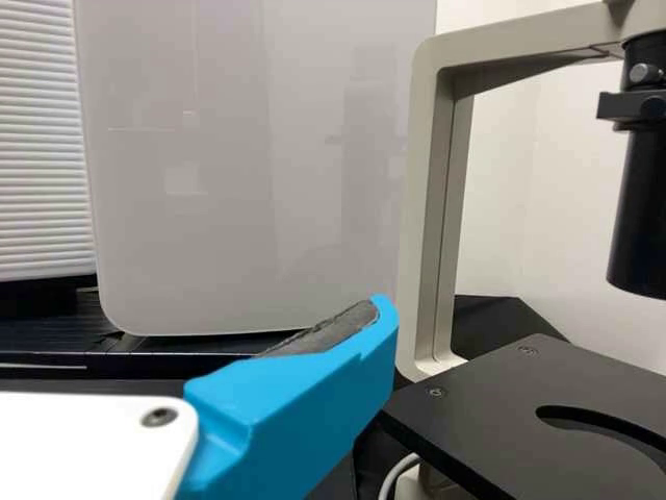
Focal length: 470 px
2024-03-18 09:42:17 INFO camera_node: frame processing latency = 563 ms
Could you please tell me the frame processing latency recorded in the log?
The recorded frame processing latency was 563 ms.

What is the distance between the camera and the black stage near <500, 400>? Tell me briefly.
The black stage near <500, 400> sits 25.0 centimetres from the camera.

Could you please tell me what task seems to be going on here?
Possibly lab work at a microscope; no object is held.

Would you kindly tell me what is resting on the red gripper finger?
The finger is blue, with a dark grey pad.

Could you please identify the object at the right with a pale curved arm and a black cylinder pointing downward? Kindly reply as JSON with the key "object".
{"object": "microscope"}

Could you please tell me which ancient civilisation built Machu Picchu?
The Inca civilisation

